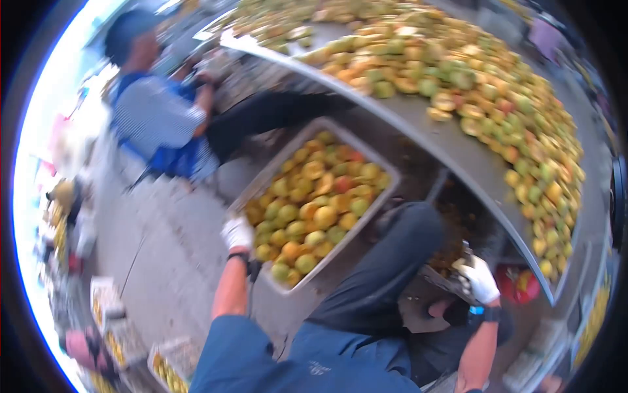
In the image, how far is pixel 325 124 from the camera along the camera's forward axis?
26.06 inches

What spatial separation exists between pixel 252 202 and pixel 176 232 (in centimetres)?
65.5

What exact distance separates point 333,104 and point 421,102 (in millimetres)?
539

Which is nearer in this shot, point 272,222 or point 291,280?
point 291,280

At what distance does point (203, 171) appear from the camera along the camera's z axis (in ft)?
2.16

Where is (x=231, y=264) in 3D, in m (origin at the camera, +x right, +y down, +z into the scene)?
(-0.213, 0.148, 0.434)

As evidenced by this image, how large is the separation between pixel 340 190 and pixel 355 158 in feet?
0.42

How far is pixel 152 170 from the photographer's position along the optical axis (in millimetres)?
571

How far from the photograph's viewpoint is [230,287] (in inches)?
14.77

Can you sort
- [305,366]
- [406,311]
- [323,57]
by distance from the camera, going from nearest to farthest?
[305,366]
[323,57]
[406,311]

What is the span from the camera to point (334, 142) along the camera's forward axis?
647 mm

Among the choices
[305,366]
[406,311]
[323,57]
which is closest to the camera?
[305,366]

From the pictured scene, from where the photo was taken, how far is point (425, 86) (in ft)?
1.49

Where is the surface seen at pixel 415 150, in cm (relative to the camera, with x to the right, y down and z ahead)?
(42.3, -23.3, 80.5)

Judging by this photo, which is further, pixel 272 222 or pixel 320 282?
pixel 320 282

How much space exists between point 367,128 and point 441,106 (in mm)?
491

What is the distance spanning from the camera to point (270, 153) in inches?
36.86

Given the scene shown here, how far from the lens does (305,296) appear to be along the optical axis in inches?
31.49

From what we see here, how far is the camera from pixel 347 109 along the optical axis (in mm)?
936

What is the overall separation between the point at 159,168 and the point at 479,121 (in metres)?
1.10

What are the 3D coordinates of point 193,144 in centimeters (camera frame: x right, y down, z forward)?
(-45.3, -20.8, 58.7)

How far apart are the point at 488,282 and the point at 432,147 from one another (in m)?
0.35
